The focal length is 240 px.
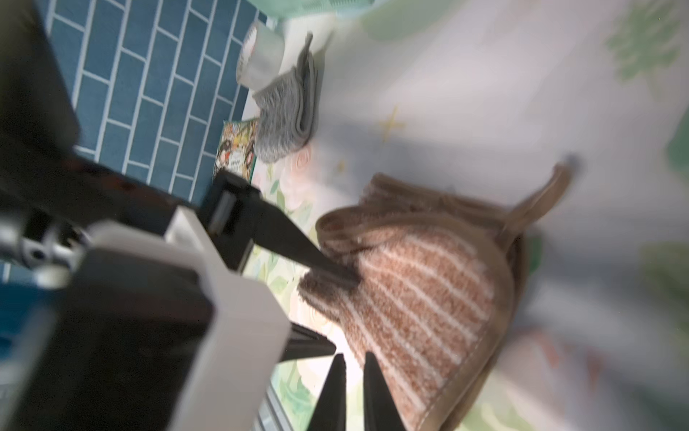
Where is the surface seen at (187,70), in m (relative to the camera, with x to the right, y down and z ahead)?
(-0.330, -0.282, 0.523)

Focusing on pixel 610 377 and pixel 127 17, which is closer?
pixel 610 377

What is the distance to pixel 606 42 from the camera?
117 mm

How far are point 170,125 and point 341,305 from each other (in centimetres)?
56.8

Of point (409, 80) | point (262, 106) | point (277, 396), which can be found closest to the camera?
point (409, 80)

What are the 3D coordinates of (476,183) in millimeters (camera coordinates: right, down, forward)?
(80, -18, 148)

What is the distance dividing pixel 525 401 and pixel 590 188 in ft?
0.32

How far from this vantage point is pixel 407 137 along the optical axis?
0.19m

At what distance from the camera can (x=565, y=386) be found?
104mm

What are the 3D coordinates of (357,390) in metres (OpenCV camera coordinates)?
(0.010, 0.125, 0.183)

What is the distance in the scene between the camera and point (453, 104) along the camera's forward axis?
170mm

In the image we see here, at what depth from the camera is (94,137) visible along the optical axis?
46.3 cm

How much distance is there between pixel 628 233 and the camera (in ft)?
0.33

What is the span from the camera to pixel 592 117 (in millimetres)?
115

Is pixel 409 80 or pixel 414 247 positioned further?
pixel 409 80

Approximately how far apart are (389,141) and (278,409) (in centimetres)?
27.5

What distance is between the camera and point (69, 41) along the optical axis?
420 millimetres

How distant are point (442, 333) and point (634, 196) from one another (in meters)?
0.10

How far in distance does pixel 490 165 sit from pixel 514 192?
21 millimetres

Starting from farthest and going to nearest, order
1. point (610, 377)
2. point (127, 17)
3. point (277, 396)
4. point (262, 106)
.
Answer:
point (127, 17), point (262, 106), point (277, 396), point (610, 377)

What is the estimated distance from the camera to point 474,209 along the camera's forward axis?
143 mm

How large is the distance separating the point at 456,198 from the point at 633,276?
0.08m

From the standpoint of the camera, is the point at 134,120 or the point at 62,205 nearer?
the point at 62,205
